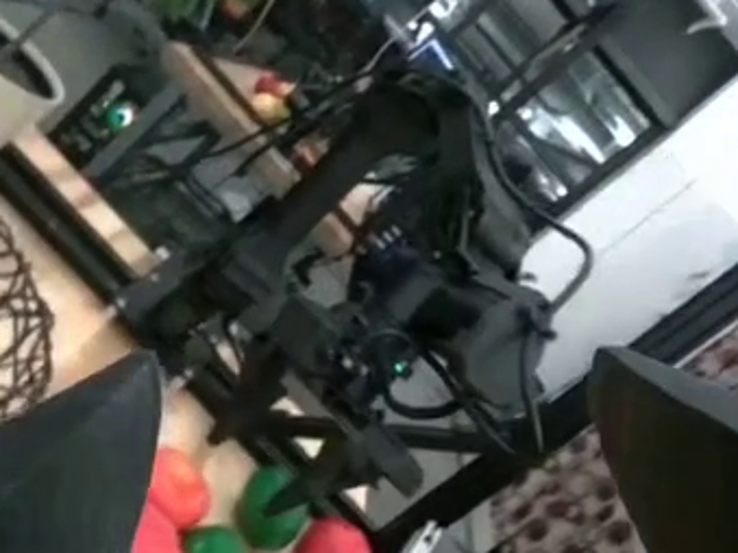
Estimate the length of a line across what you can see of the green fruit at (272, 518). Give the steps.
True size ≈ 7.5 cm
Endpoints: (255, 475), (285, 548)
Size in pixels = √((285 − 255)² + (548 − 475)²) = 79 px
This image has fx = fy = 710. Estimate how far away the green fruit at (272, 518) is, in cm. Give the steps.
Distance = focal length × true size / size in pixels = 710 × 7.5 / 79 = 67.4 cm
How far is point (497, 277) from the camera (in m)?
0.486
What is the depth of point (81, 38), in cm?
432.0
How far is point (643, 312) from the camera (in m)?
5.313
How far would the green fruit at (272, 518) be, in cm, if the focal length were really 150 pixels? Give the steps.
Distance = focal length × true size / size in pixels = 150 × 7.5 / 79 = 14.2 cm
